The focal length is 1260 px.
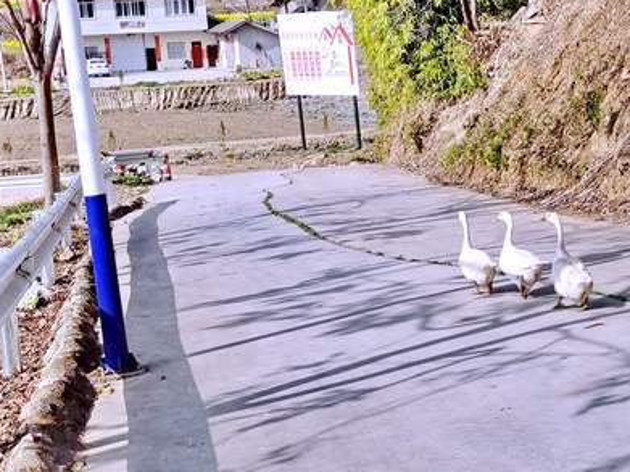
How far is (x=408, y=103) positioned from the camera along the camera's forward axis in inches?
987

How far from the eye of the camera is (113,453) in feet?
21.1

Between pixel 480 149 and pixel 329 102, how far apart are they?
3991 cm

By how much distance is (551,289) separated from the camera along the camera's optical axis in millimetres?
9797

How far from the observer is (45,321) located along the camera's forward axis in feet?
36.5

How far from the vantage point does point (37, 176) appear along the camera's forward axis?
31.5 metres

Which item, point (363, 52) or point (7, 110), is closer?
point (363, 52)

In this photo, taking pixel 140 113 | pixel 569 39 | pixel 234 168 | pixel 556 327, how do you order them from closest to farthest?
pixel 556 327 → pixel 569 39 → pixel 234 168 → pixel 140 113

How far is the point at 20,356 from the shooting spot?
914 centimetres

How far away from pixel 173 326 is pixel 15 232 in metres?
11.6

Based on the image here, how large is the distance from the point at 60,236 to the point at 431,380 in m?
7.11

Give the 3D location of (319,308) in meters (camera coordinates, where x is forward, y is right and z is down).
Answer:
(10.08, 0.04, 0.58)

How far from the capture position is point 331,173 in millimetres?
24684

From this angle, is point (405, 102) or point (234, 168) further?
point (234, 168)

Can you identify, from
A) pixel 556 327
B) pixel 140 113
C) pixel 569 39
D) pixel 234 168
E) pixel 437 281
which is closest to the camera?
pixel 556 327

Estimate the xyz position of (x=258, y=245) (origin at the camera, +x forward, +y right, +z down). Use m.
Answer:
(14.49, -0.65, 0.11)

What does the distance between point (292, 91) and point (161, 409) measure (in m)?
24.6

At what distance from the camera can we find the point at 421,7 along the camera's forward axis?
2397cm

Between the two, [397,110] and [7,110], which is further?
[7,110]

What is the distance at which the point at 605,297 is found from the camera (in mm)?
9300

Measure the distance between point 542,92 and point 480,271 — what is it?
8.80 meters

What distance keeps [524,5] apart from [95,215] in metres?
17.3

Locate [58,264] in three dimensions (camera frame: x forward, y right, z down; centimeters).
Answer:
(1472, -301, 34)
